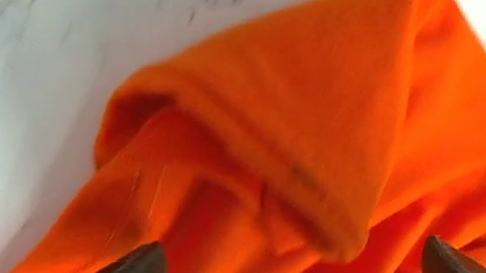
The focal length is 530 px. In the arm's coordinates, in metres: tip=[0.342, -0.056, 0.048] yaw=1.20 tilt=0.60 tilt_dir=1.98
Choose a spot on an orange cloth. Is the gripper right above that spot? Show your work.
Orange cloth: pixel (293, 155)
Where the gripper would land: (274, 234)
Offset right in the image ≈ 0.003 m
Offset up in the image ≈ 0.029 m
Image right, in the arm's axes = (cos(yaw), sin(yaw)) = (cos(1.20), sin(1.20)) = (0.362, 0.932)
Image up, in the arm's axes = (-sin(yaw), cos(yaw)) = (-0.932, 0.362)
Move = offset right × image right + offset up × image up = 0.003 × (0.362, 0.932) + 0.029 × (-0.932, 0.362) = (-0.026, 0.013) m
New position = tip + move = (0.342, -0.056) + (-0.026, 0.013) = (0.316, -0.043) m
Distance to move = √((-0.026)² + 0.013²) = 0.029 m
Lined up (within 0.02 m)? 0.029 ≥ 0.02, so no
